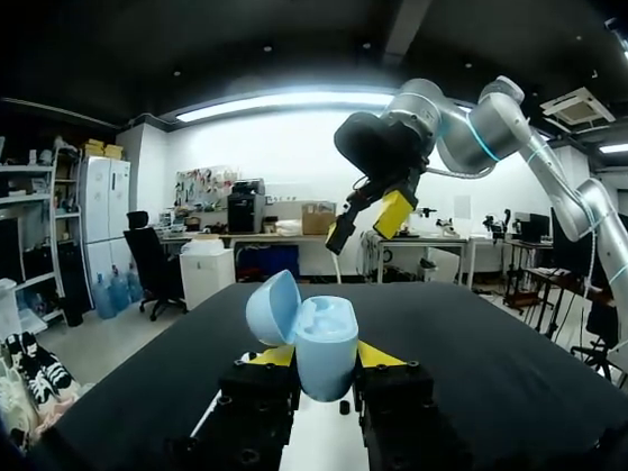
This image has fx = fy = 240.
the spot at 185,351 or the spot at 419,445 nearer camera = The spot at 419,445
distance the spot at 419,445 to the spot at 255,63 = 3.55 m
the spot at 310,64 distance from viewpoint = 2.49 m
real distance the spot at 321,142 to the spot at 185,351 = 3.05 m
lens-to-spot at 255,63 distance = 2.52 m
depth at the spot at 434,343 = 0.31 m
camera-nearest of the spot at 321,142 and the spot at 443,224 = The spot at 443,224
